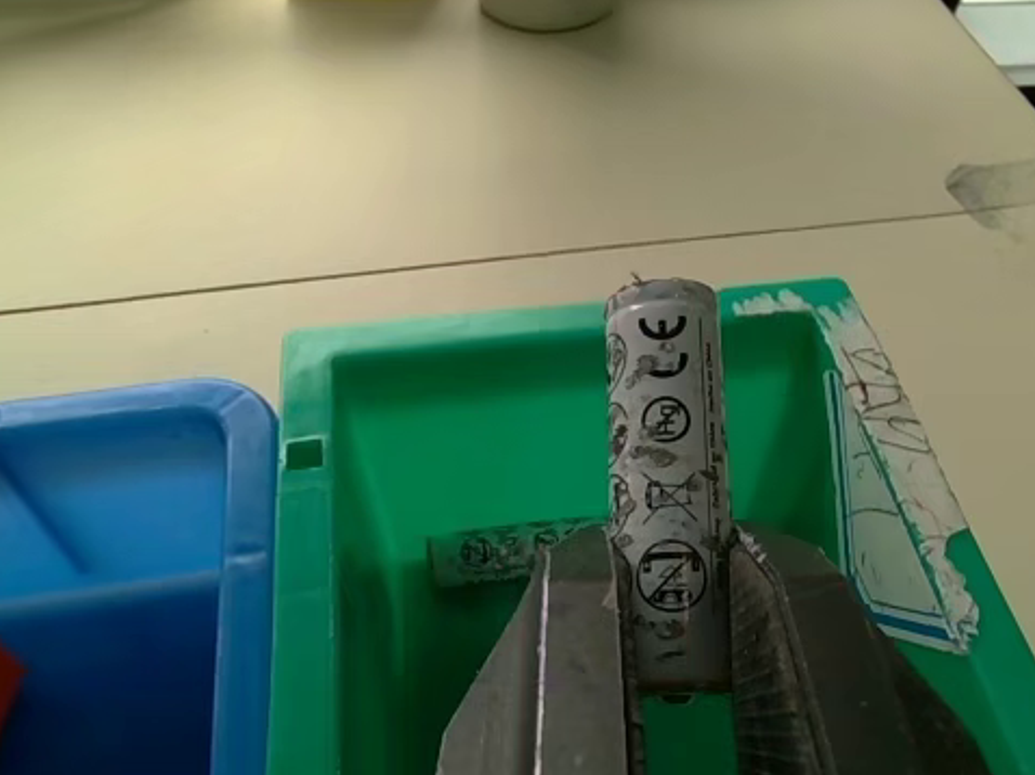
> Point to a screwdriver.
The camera can't see the screwdriver from here.
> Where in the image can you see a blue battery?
I can't spot any blue battery.
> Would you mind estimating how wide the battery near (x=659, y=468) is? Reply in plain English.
I'd say 0.5 inches.
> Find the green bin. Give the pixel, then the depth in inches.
(x=351, y=698), 5.5 inches
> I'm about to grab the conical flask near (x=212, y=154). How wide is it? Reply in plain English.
There isn't a conical flask in this view.
